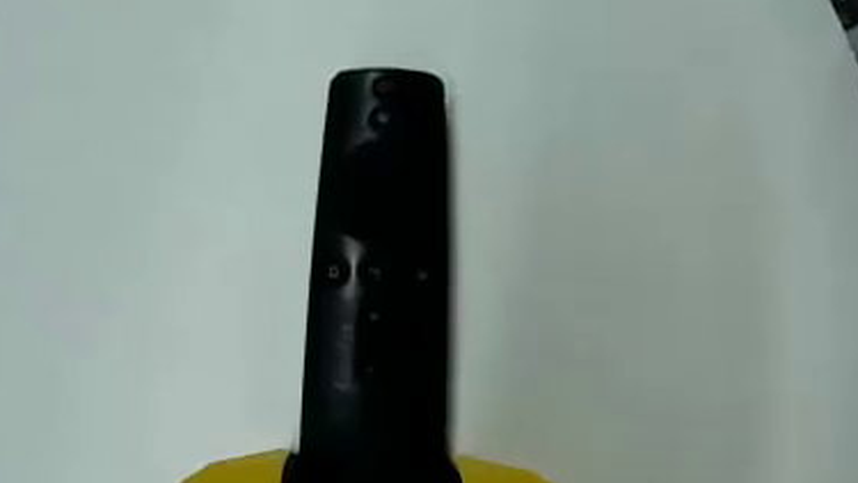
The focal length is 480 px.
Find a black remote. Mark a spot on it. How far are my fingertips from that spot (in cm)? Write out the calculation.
Where the fingertips would meet: pixel (370, 401), depth ~ 12.4 cm
Black remote: pixel (371, 461), depth ~ 10.5 cm
Ahead = object depth - fingertip depth = 10.5 - 12.4 = -1.9 cm
Right of the fingertips ~ 0.1 cm
Down from the fingertips ~ 0.8 cm
Straight-line distance = sqrt(ahead**2 + right**2 + down**2) = sqrt((-1.9)**2 + 0.1**2 + 0.8**2) = 2.1 cm
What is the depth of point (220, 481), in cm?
8.6
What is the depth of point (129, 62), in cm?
17.8
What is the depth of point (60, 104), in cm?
17.3
